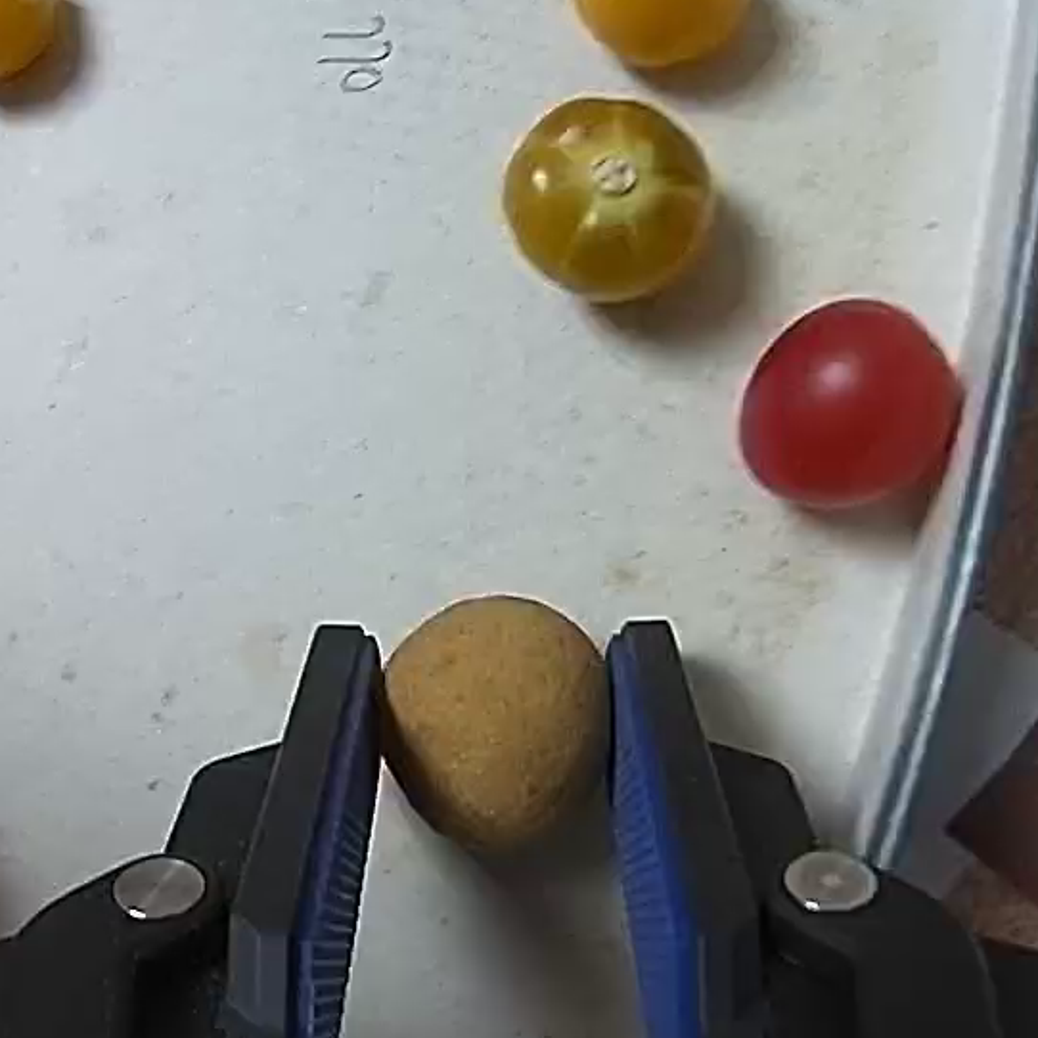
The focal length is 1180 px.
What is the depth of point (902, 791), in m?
0.09
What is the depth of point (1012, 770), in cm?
11.8
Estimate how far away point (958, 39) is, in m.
0.14
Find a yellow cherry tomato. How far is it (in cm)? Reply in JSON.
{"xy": [604, 188], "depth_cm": 12.1}
